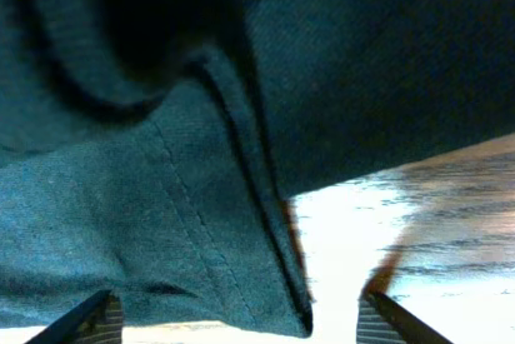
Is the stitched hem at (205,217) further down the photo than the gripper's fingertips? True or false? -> false
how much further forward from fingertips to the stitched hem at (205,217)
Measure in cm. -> 0.5 cm
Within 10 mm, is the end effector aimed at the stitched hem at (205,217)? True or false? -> false
